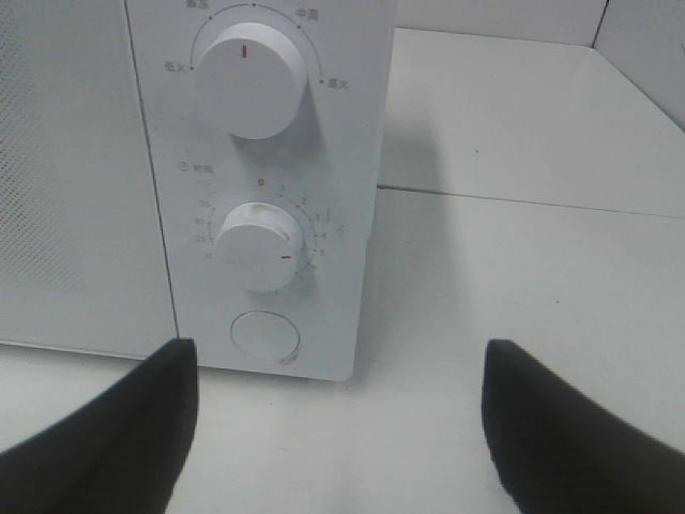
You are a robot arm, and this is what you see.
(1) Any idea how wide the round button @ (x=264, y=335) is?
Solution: 3.6 centimeters
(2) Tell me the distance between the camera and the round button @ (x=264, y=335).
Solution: 27.8 centimeters
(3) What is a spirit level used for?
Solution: It shows whether a surface is perfectly horizontal or vertical.
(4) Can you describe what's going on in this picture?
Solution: Two dark gripper fingers reach toward the front of a white microwave-like appliance with two round dials and a round button, standing on a pale surface beside plain white panels.
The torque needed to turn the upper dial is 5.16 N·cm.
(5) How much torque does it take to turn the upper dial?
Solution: 5.16 N·cm
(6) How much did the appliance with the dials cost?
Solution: I can't tell its price from the photo.
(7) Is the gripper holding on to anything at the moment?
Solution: No, its two dark fingers are open with nothing between them.
